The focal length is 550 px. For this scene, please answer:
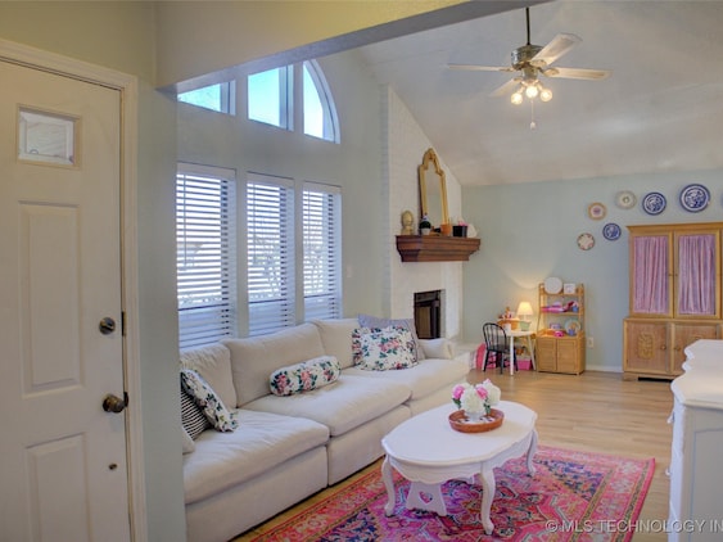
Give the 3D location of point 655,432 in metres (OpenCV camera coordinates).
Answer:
(2.34, 1.28, 4.35)

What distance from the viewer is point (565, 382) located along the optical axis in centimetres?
619

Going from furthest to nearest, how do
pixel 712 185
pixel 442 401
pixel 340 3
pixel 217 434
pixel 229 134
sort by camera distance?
pixel 712 185, pixel 442 401, pixel 229 134, pixel 217 434, pixel 340 3

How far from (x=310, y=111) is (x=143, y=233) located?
121 inches

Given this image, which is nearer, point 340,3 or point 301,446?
point 340,3

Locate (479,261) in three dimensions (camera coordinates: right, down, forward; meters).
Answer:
(1.62, -0.13, 7.55)

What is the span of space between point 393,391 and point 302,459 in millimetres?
1048

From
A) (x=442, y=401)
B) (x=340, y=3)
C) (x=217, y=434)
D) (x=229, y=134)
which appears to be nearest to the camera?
(x=340, y=3)

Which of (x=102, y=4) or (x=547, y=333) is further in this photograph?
(x=547, y=333)

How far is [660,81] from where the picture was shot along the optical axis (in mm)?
4987

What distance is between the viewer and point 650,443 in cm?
407

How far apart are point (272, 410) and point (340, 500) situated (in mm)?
711

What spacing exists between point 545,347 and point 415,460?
439cm

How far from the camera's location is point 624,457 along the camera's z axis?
3786 millimetres

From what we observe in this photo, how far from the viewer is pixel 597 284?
675 centimetres

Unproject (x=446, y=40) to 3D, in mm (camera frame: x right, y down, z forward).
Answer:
(783, -2128, 5082)

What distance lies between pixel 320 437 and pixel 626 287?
4.85 m

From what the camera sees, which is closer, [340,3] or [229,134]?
[340,3]

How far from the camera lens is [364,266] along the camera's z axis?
548 cm

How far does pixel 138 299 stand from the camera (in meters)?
2.14

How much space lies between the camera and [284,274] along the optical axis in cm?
458

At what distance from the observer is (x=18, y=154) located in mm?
1826

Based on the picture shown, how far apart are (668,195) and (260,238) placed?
4828 millimetres
